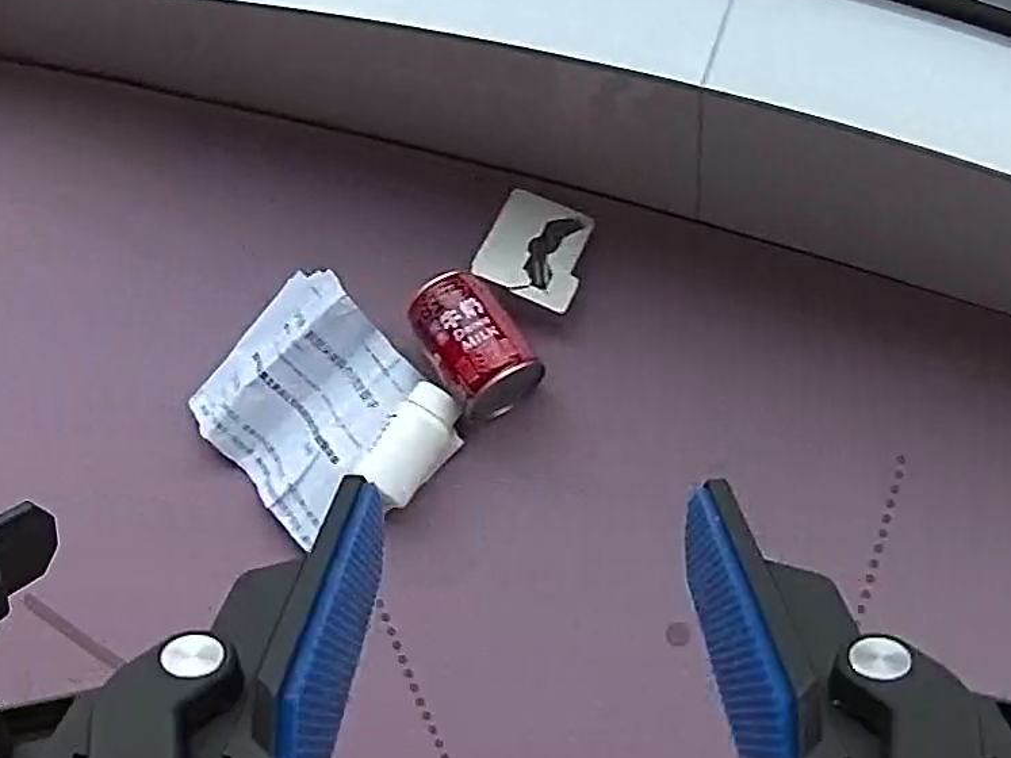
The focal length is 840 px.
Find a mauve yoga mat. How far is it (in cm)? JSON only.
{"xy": [873, 398], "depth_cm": 54.8}
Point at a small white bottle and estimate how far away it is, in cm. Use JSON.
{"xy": [413, 441], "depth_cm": 53.7}
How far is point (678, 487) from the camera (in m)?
0.546
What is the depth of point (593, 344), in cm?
59.4
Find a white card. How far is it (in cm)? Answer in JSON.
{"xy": [535, 249], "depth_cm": 60.5}
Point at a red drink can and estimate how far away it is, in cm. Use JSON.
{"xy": [477, 347], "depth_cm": 53.9}
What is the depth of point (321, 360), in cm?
58.4
